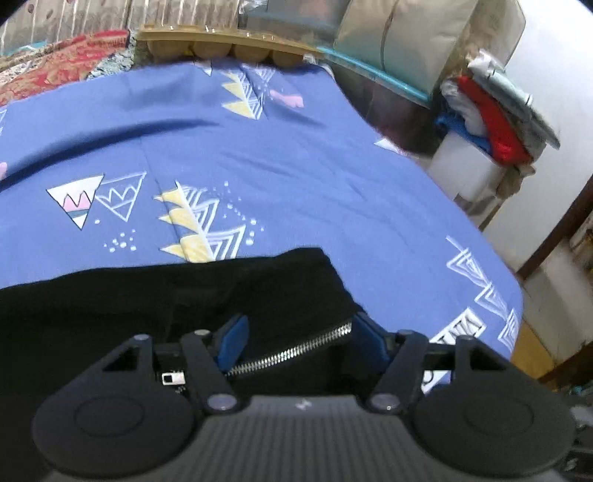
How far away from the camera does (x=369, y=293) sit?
23.1cm

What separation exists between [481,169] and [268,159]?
1.286ft

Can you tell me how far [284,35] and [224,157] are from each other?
66.5 cm

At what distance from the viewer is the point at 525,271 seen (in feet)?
3.848

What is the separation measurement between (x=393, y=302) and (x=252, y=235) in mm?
140

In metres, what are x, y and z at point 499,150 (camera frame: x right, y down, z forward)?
(0.358, -0.190, 0.385)

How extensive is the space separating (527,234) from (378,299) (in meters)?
1.430

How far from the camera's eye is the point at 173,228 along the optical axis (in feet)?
0.756

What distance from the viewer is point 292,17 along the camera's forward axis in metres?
0.638

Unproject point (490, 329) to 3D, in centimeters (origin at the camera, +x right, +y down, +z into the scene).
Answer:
(21.3, 8.6, 25.4)

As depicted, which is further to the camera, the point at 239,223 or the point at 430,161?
the point at 430,161

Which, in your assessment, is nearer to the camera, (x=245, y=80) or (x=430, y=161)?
(x=245, y=80)

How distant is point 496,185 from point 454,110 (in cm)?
17.1

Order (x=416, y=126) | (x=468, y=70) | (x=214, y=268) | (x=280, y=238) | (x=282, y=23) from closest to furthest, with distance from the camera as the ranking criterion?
(x=214, y=268) → (x=280, y=238) → (x=468, y=70) → (x=416, y=126) → (x=282, y=23)

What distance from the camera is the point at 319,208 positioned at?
297 mm

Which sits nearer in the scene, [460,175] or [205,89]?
[205,89]

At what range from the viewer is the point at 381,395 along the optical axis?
61 millimetres

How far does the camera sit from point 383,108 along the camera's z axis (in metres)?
0.515

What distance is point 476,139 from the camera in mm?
413

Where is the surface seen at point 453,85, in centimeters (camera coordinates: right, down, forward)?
(29.2, -32.9, 40.5)

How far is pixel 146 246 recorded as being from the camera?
0.692 feet

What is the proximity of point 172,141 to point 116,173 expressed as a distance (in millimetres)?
104

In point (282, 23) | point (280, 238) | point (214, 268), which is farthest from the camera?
point (282, 23)
